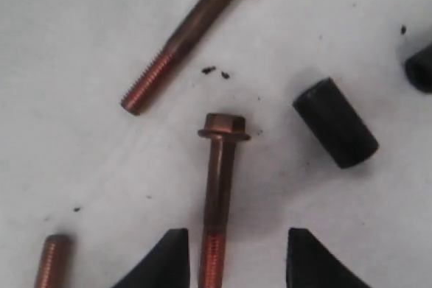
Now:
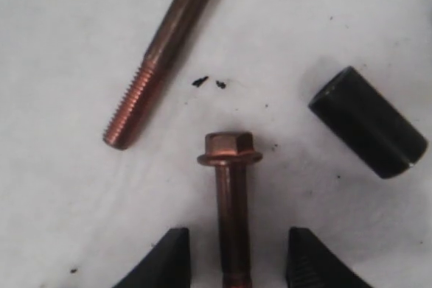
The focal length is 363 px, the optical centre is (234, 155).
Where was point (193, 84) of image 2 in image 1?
[202, 71]
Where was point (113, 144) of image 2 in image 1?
[129, 109]
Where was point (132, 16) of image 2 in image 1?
[160, 6]
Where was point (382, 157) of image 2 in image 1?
[342, 151]
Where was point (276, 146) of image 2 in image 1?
[261, 131]
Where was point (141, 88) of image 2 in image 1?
[160, 67]
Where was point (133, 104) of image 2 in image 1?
[150, 79]
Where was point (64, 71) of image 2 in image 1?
[96, 42]
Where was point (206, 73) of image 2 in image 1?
[214, 64]
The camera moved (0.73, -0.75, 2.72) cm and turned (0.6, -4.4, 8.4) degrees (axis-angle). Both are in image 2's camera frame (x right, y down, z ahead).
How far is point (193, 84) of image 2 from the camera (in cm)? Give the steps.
Same point in image 1: (202, 71)
Lens distortion: small
Corrected for the turn = (202, 71) rotated by (-0.6, 4.4, -8.4) degrees = (218, 79)
Parallax in x = 218 - 193 = 25 px
Pixels from centre = 218 - 234 = -16 px
Depth = (focal length * move right - pixels from centre * move ahead) / parallax = (363 * 0.73 - (-16) * 2.72) / 25 = (264.99 - (-43.52)) / 25 = 308.51 / 25 = 12.3 cm
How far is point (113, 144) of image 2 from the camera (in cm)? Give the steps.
Same point in image 1: (129, 109)
Lens distortion: small
Corrected for the turn = (129, 109) rotated by (-0.6, 4.4, -8.4) degrees = (153, 127)
Parallax in x = 153 - 113 = 40 px
Pixels from centre = 153 - 234 = -81 px
Depth = (focal length * move right - pixels from centre * move ahead) / parallax = (363 * 0.73 - (-81) * 2.72) / 40 = (264.99 - (-220.32)) / 40 = 485.31 / 40 = 12.1 cm
